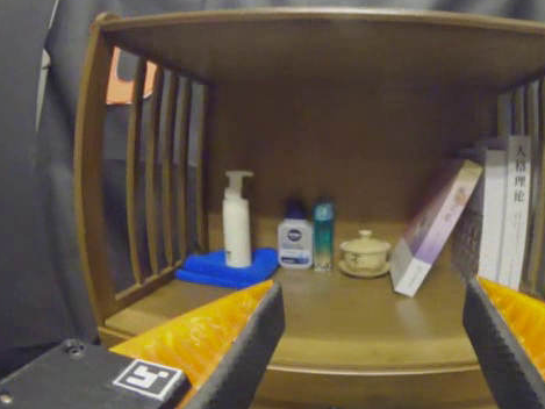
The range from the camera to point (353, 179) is 0.645 meters.
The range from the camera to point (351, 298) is 0.529 meters.
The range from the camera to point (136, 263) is 0.486 meters.
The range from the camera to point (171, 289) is 0.543 meters.
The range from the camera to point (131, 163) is 0.479 meters.
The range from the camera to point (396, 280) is 0.527 meters.
